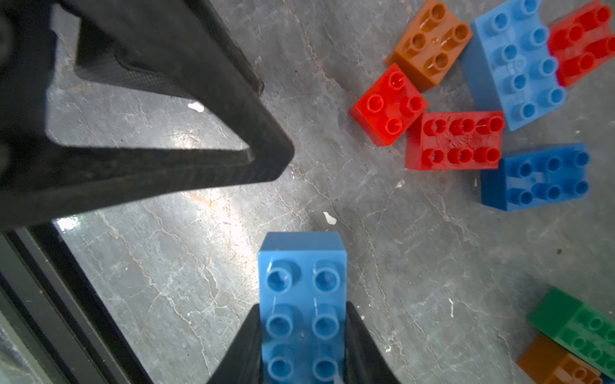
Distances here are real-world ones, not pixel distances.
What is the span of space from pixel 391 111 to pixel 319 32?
6.6 centimetres

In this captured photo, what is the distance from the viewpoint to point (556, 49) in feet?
0.397

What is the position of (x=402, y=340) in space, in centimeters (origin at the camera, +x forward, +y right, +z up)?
(17.1, 8.0, -11.1)

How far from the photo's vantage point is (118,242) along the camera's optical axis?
16.1 cm

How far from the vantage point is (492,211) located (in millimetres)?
154

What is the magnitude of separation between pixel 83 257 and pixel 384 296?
23.1 centimetres

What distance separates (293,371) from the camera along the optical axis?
0.080 meters

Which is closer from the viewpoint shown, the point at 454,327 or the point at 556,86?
the point at 556,86

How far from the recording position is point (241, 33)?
0.451ft

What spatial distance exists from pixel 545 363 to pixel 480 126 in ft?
0.574

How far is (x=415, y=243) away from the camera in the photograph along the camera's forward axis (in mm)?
159

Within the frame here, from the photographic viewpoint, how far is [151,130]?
0.484ft

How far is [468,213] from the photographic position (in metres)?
0.155

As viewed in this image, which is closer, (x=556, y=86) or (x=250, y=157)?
(x=250, y=157)

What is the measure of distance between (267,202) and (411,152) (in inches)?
3.99

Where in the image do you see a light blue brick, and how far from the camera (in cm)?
[300,266], 7.7 cm

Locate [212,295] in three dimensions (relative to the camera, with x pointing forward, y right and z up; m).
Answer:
(0.167, -0.069, -0.075)
